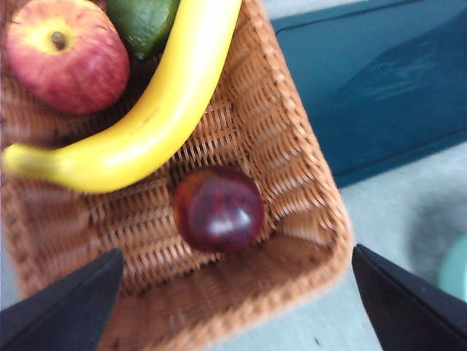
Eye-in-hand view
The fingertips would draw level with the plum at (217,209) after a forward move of 77 mm.
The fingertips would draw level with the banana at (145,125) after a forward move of 114 mm.
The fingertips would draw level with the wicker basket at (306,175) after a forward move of 112 mm.
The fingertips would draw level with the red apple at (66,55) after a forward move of 104 mm.
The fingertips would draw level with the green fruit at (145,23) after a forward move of 149 mm.
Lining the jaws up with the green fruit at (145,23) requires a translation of 66 mm left and 89 mm up.
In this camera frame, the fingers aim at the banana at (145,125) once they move up.
